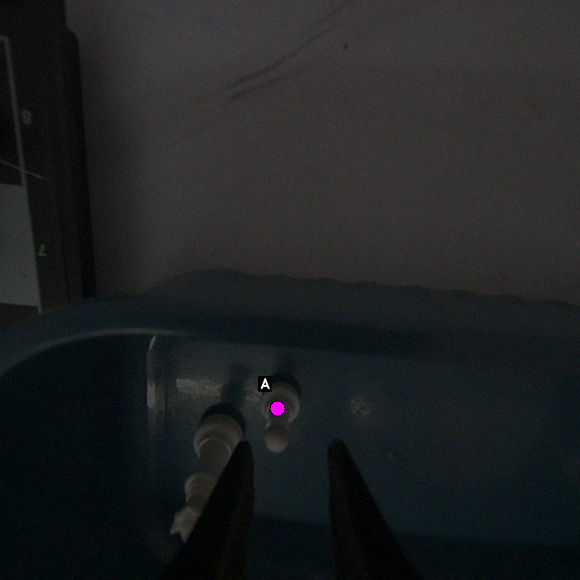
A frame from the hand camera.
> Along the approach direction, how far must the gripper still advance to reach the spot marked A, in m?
0.026 metres
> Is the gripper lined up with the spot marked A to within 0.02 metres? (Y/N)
Y
